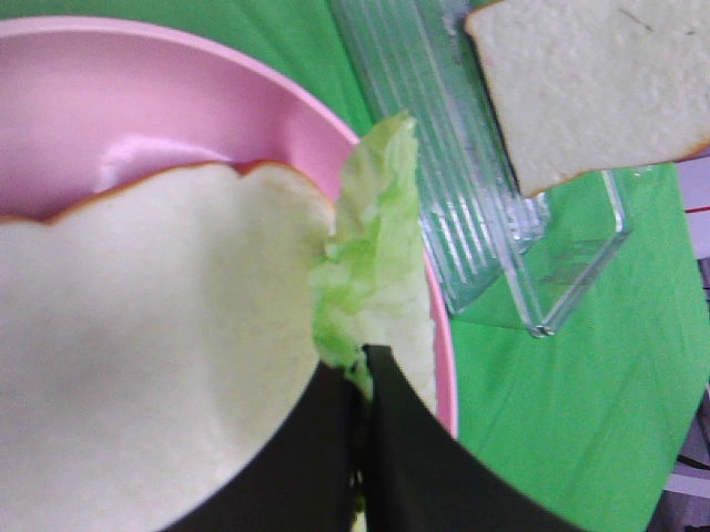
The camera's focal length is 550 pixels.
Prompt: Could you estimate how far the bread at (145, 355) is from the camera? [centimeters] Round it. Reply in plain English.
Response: 13 cm, roughly.

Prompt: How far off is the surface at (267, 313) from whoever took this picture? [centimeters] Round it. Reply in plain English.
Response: Roughly 15 cm.

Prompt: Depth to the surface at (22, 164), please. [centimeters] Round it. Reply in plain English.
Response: Maybe 14 cm.

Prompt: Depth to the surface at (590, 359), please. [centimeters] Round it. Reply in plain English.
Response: Maybe 37 cm.

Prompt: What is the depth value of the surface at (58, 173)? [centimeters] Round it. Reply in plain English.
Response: About 14 cm from the camera.

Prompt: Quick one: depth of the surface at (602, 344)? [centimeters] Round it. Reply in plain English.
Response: 39 cm, roughly.

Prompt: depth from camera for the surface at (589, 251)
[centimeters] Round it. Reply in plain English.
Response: The camera is 30 cm from the surface at (589, 251).

